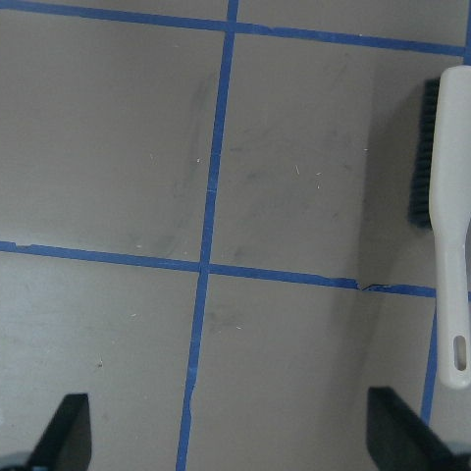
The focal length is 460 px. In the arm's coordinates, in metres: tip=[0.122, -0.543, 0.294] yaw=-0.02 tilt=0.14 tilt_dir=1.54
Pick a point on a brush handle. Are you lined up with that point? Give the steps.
Brush handle: pixel (462, 82)
Spot straight below the gripper: (206, 305)
Error right in the image ≈ 0.225 m
Error up in the image ≈ 0.197 m
Image right, in the arm's axes = (cos(yaw), sin(yaw)) = (cos(-0.02), sin(-0.02)) = (1.000, -0.020)
Image up, in the arm's axes = (-sin(yaw), cos(yaw)) = (0.020, 1.000)
Move = error right × image right + error up × image up = 0.225 × (1.000, -0.020) + 0.197 × (0.020, 1.000) = (0.229, 0.193) m
New position = tip + move = (0.122, -0.543) + (0.229, 0.193) = (0.351, -0.350) m
Distance to move = √(0.229² + 0.193²) = 0.299 m
Lined up (within 0.02 m)? 0.299 ≥ 0.02, so no
